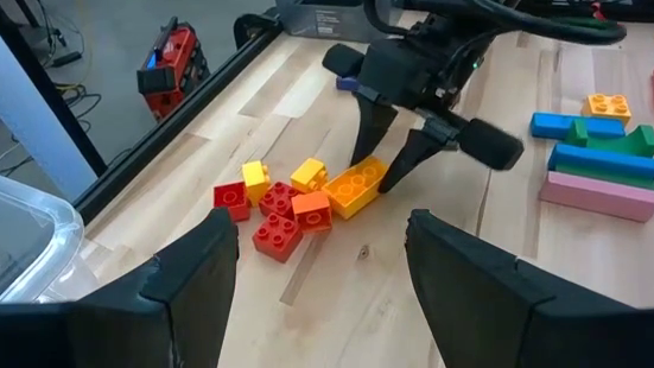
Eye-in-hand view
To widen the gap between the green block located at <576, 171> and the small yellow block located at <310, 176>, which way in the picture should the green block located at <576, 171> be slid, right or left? Right
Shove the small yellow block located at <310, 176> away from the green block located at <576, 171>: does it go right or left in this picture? Left
